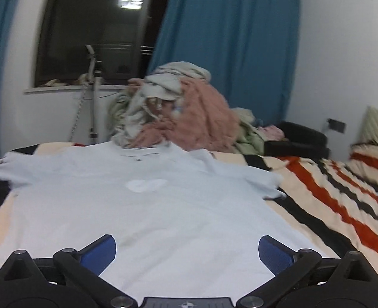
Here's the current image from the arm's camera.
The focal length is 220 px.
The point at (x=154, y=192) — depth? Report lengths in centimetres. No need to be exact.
The camera depth at the point at (x=154, y=192) is 48cm.
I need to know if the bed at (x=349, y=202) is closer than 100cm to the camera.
yes
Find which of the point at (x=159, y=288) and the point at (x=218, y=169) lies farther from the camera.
Of the point at (x=159, y=288) and the point at (x=218, y=169), the one farther from the camera is the point at (x=218, y=169).
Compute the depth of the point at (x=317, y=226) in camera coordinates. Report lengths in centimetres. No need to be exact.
The point at (x=317, y=226) is at a depth of 46cm.
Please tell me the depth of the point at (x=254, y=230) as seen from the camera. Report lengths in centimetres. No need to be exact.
Seen from the camera, the point at (x=254, y=230) lies at a depth of 41cm.
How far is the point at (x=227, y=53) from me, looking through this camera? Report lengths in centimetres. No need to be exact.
In this image, the depth of the point at (x=227, y=53) is roughly 179cm.
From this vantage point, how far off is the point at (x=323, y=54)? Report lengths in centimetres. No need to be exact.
Seen from the camera, the point at (x=323, y=54) lies at a depth of 163cm.
